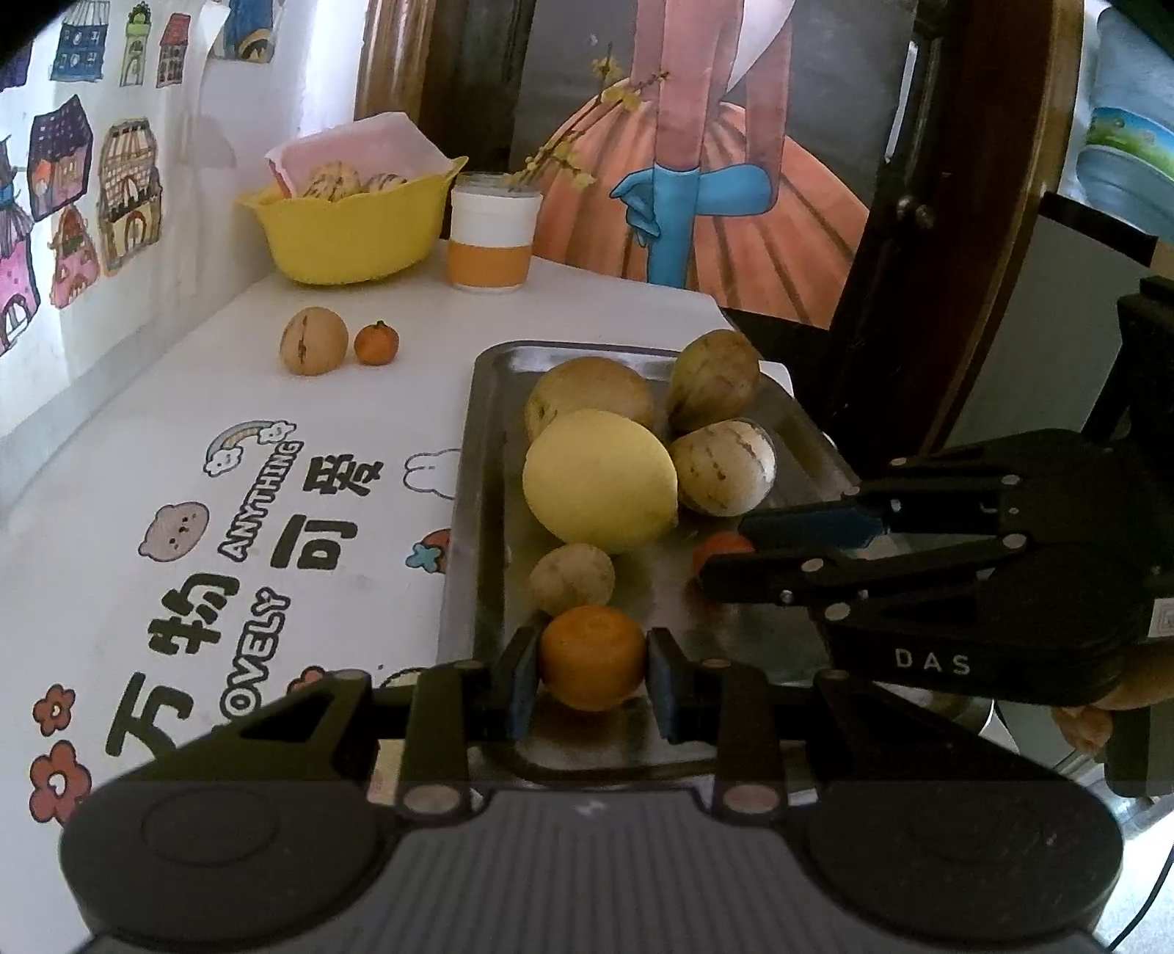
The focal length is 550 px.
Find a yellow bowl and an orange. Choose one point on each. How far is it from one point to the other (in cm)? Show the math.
Yellow bowl: at (365, 236), depth ~ 38.0 cm
Orange: at (593, 647), depth ~ 14.2 cm
Difference across the image ~ 32.1 cm
Depth difference = 38.0 - 14.2 = 23.8 cm
Straight-line distance = sqrt(difference across the image**2 + depth difference**2) = sqrt(32.1**2 + 23.8**2) = 40.0 cm
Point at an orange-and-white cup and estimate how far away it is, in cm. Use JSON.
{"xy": [491, 233], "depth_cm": 42.1}
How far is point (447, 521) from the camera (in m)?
0.222
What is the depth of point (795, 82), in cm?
59.6
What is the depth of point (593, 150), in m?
0.670
